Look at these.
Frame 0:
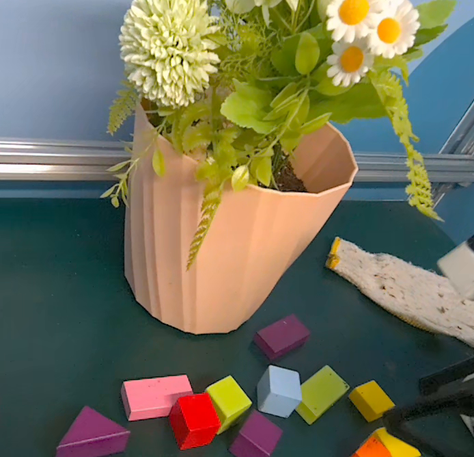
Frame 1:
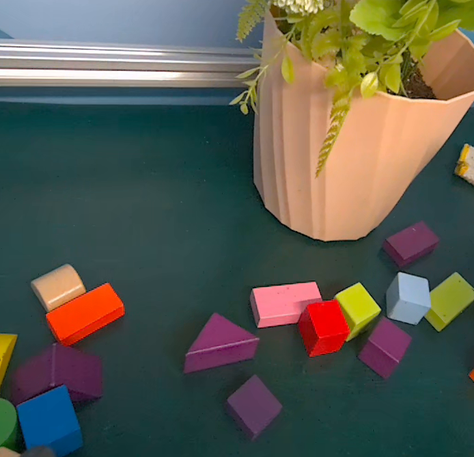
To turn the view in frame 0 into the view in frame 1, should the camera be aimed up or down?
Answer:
down
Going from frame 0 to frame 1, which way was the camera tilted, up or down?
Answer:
down
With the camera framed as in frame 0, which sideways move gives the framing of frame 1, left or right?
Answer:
left
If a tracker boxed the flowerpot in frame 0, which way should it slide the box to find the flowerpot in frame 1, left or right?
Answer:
right
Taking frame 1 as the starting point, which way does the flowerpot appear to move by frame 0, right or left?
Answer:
left
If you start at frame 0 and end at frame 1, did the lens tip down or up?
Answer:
down
